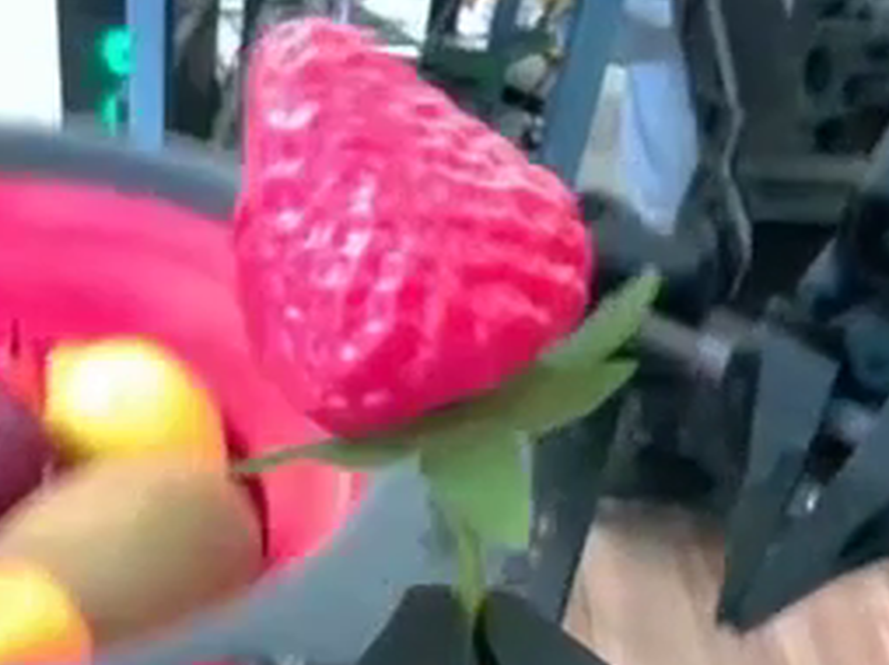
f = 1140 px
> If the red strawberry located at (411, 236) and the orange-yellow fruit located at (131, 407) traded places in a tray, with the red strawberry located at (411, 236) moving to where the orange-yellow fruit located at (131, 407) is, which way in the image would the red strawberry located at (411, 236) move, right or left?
left
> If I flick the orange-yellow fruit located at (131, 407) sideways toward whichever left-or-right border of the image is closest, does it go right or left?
left
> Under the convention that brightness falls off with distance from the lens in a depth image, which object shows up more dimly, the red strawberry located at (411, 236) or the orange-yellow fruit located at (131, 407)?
the orange-yellow fruit
